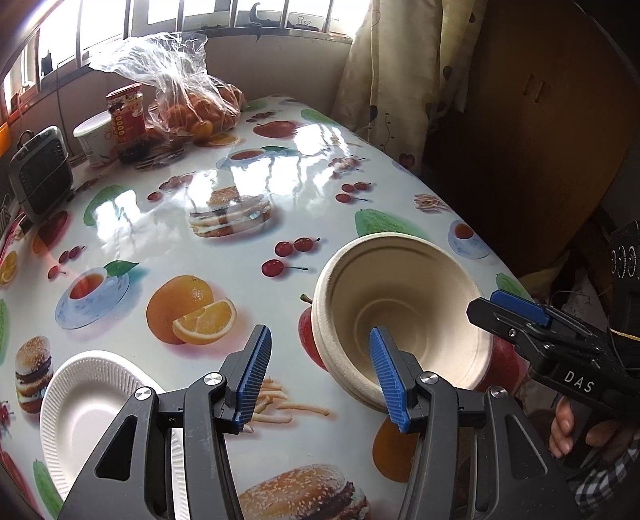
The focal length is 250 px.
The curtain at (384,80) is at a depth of 17.2 inches.
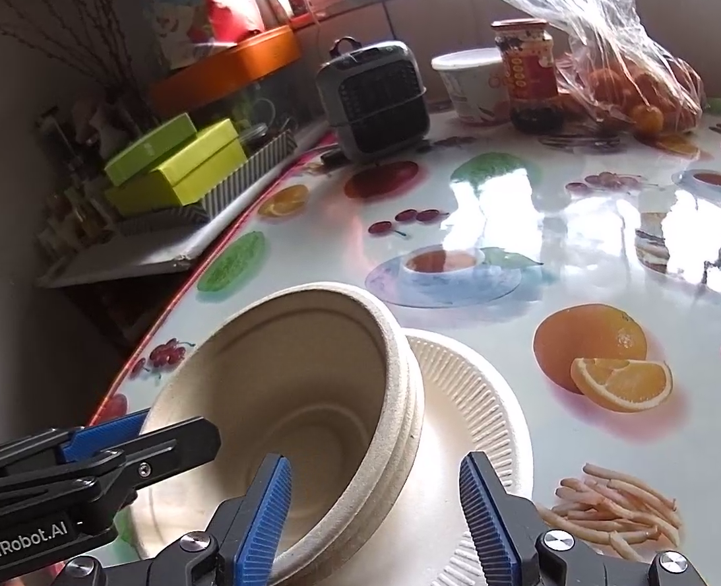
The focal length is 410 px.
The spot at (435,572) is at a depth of 4.7 inches.
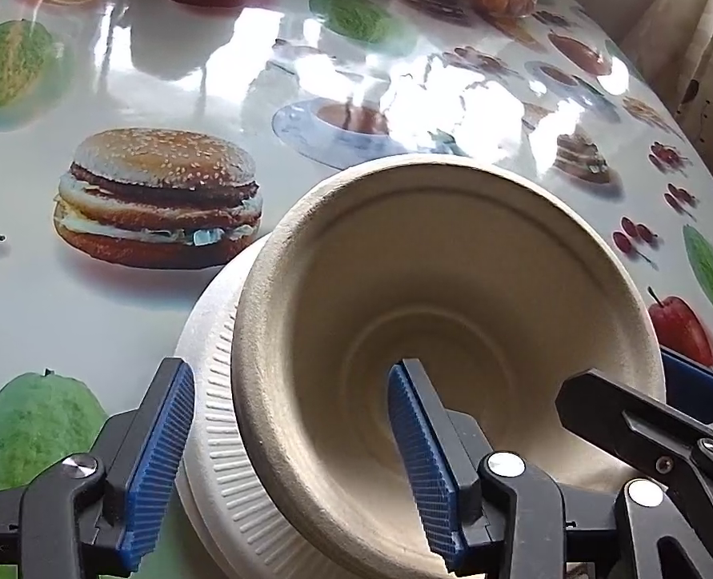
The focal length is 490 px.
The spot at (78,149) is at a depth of 7.9 inches.
